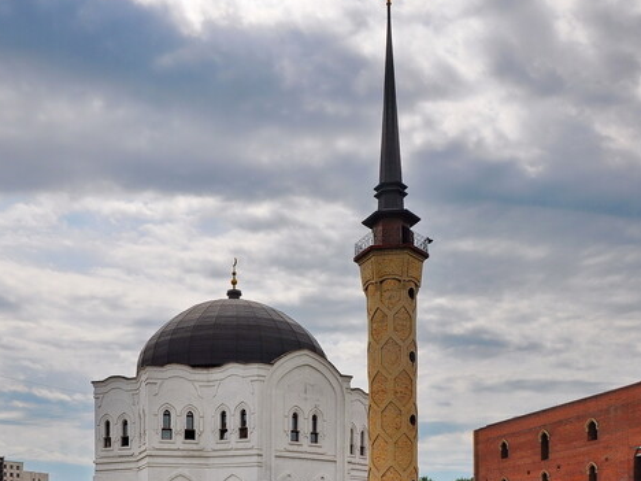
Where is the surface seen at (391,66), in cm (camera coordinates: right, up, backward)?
(310, 768, -4691)

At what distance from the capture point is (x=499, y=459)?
163 feet

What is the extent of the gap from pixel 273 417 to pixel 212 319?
6.17 meters

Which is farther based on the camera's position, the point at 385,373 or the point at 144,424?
the point at 144,424

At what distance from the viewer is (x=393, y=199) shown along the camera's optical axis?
44.6 metres

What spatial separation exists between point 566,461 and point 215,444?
15.9 m

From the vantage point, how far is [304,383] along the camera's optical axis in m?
50.4

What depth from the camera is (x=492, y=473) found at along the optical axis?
5014 cm

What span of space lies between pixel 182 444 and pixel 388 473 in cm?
1239

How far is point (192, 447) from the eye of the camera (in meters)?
49.1

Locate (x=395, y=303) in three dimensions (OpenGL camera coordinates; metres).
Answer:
(2.99, -2.54, -42.65)

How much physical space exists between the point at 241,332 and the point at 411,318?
447 inches

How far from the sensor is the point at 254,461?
48162 millimetres

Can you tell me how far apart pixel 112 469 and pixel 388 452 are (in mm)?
16463

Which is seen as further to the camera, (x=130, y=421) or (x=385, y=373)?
(x=130, y=421)

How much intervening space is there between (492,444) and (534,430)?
4451 mm

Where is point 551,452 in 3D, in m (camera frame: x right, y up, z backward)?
(9.71, -8.95, -44.92)

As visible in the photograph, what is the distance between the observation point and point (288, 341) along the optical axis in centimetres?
5204

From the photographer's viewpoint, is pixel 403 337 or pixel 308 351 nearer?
pixel 403 337

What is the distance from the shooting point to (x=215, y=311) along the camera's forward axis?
5281 centimetres

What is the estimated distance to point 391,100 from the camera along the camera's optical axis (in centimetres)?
4677
